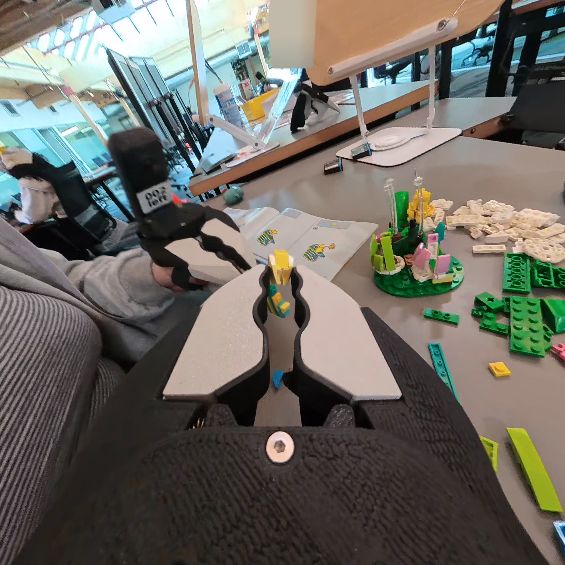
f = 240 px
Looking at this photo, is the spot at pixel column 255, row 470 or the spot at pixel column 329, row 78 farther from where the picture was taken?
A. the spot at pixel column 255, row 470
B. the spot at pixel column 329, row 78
B. the spot at pixel column 329, row 78

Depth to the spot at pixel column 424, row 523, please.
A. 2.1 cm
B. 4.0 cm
B. 4.0 cm

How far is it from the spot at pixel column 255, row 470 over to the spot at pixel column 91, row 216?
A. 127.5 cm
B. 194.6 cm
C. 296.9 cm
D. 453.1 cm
C. 296.9 cm

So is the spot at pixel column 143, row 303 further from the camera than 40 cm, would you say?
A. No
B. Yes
A. No

